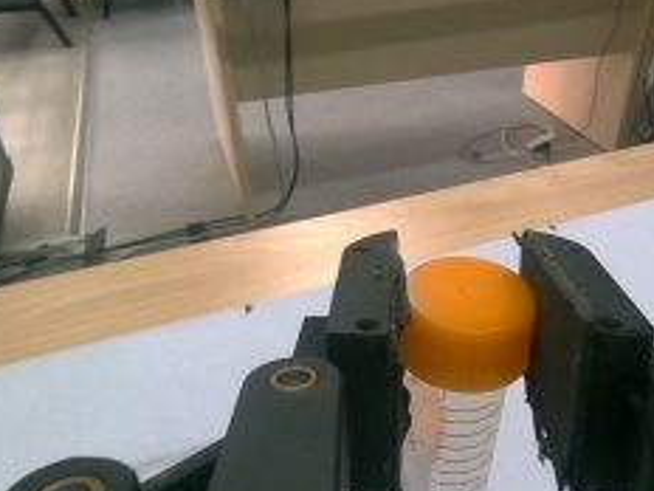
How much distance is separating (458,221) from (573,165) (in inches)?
5.24

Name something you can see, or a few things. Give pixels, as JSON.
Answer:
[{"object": "graduated tube", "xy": [449, 481]}]

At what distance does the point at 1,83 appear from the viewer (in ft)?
8.86

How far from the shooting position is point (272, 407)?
0.218ft

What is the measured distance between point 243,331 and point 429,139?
1.79 metres

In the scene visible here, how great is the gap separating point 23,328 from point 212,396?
0.15 meters

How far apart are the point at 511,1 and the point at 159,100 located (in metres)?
1.47

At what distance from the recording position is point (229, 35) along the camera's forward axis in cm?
141.8

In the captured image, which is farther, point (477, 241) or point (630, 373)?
point (477, 241)

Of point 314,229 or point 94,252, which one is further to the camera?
point 94,252

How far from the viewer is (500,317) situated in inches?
3.62

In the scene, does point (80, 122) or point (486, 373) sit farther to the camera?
point (80, 122)

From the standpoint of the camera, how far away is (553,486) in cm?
23.7

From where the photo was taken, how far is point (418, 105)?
2.27m

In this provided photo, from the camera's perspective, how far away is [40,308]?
388mm

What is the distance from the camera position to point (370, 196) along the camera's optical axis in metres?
1.75

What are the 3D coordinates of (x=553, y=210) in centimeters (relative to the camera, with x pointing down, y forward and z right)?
(-2.6, 43.8, 16.8)

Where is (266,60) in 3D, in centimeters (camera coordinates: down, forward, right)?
(-42.3, 145.3, -13.3)
